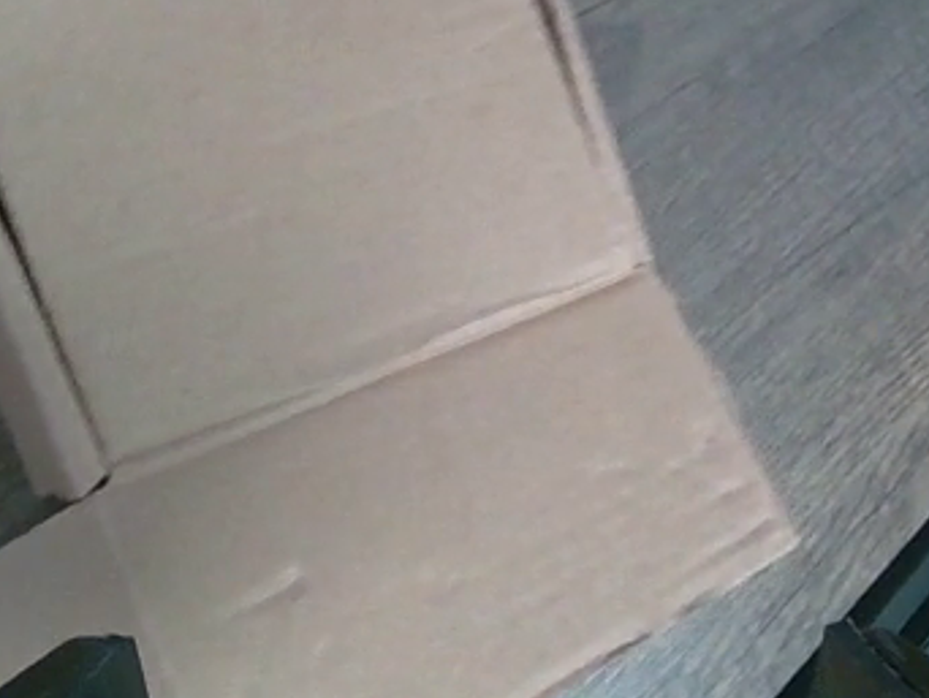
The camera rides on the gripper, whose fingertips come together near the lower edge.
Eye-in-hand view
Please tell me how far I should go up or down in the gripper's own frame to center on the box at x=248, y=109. The up/down offset of the box at x=248, y=109 from the tool axis, in gripper coordinates, is 2.9 cm up.
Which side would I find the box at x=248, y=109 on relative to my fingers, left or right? With the gripper as reference, the box at x=248, y=109 sits to the left.
